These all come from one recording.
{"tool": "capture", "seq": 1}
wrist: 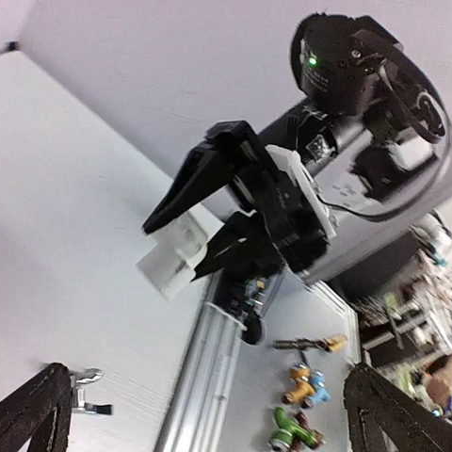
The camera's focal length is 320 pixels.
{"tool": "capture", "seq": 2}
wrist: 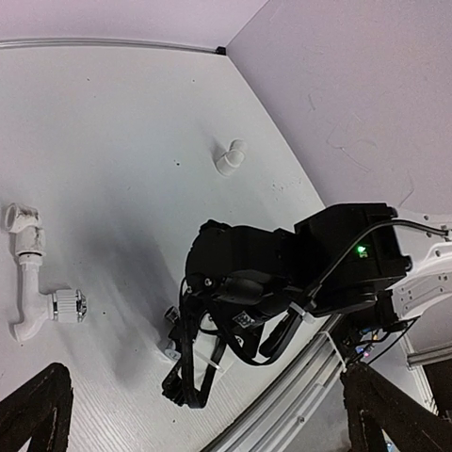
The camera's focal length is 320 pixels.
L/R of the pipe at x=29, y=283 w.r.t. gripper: Left.
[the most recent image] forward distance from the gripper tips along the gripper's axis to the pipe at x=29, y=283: 18.6 centimetres.
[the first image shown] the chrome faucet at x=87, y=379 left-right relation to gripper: Left.
